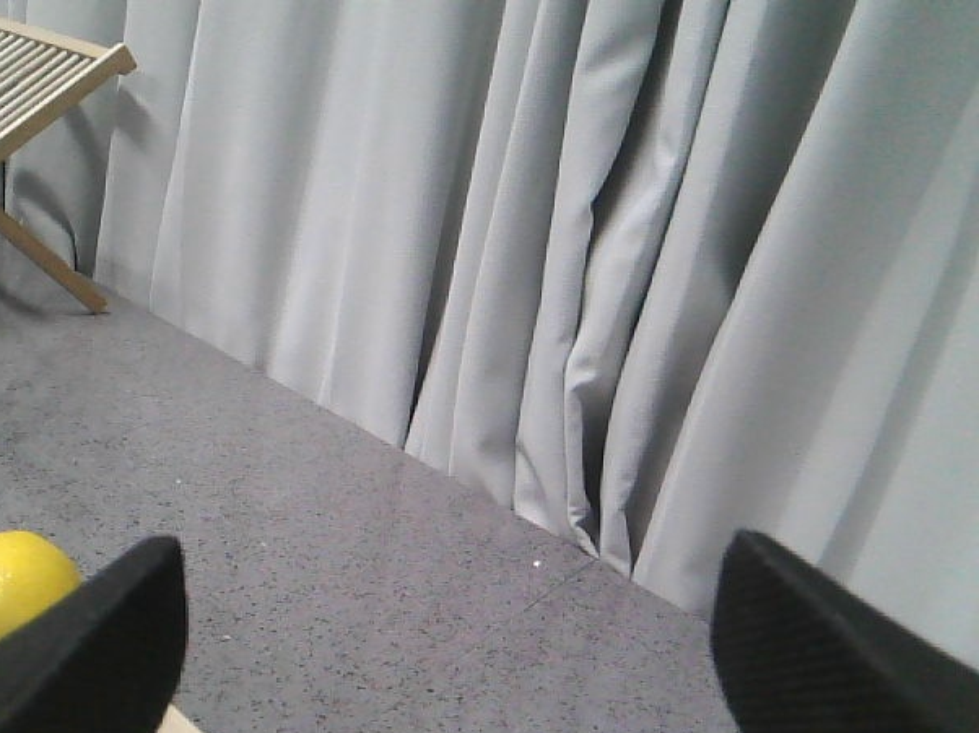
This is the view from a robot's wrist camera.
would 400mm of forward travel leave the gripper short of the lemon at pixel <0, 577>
No
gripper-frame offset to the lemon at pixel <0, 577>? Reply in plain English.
Measured from the fingertips in the gripper's own frame, the lemon at pixel <0, 577> lies 18.8cm left, 12.3cm down and 18.3cm forward.
